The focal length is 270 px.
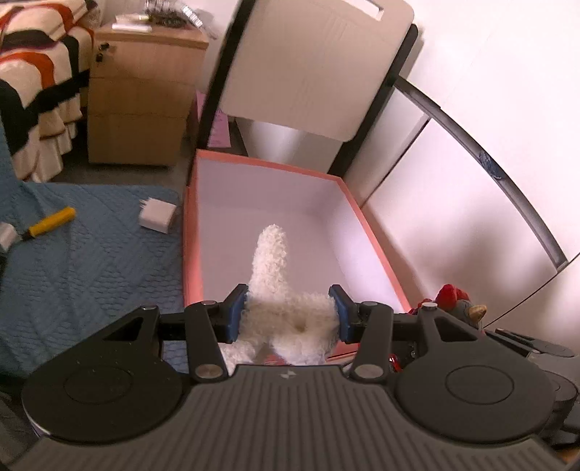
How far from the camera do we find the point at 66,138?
65.8cm

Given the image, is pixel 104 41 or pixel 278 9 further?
pixel 104 41

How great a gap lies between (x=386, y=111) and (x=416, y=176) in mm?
158

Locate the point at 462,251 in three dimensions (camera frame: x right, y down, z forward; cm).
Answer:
(30.0, 4.4, 40.0)

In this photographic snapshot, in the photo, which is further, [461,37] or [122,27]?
[122,27]

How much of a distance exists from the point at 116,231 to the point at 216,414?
17.71 inches

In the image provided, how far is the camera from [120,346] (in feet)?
0.20

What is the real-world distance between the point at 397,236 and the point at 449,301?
1.266 feet

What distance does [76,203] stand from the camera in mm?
385

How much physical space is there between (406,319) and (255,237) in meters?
0.44

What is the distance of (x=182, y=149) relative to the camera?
3.999 feet

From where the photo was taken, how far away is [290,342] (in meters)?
0.12

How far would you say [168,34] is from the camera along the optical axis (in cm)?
67.0

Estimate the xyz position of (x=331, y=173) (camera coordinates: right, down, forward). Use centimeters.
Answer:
(10.0, -12.9, 63.7)

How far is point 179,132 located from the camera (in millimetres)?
986

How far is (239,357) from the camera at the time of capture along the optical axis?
11.9 centimetres

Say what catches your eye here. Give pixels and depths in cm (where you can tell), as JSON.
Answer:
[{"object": "salmon-pink cardboard box", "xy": [189, 254]}, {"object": "quilted blue cover", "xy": [91, 275], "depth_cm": 32.6}, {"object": "white charger block", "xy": [157, 216], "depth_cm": 41.6}, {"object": "fluffy white plush toy", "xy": [276, 286], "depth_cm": 13.6}]

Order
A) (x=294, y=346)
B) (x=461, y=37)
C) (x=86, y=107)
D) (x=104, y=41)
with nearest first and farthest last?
(x=294, y=346) → (x=461, y=37) → (x=104, y=41) → (x=86, y=107)
